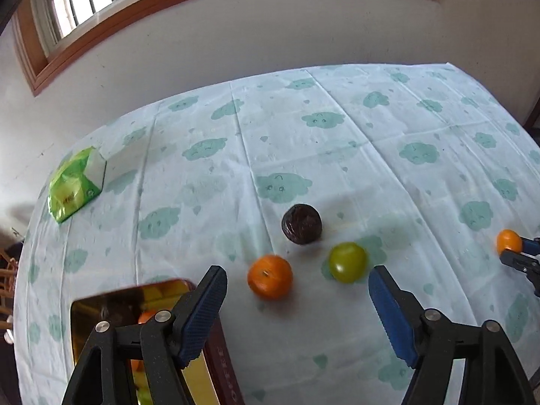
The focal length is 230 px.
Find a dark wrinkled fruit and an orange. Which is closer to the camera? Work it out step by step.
Dark wrinkled fruit: pixel (302, 224), depth ≈ 21.5 cm
Orange: pixel (270, 277), depth ≈ 18.3 cm
Depths: 18.3 < 21.5
Answer: orange
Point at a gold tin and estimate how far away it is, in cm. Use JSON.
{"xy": [112, 313], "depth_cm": 15.9}
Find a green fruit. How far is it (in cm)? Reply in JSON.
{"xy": [347, 262], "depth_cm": 18.7}
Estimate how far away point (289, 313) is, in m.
0.193
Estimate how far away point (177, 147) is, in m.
0.327
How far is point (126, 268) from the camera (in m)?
0.217
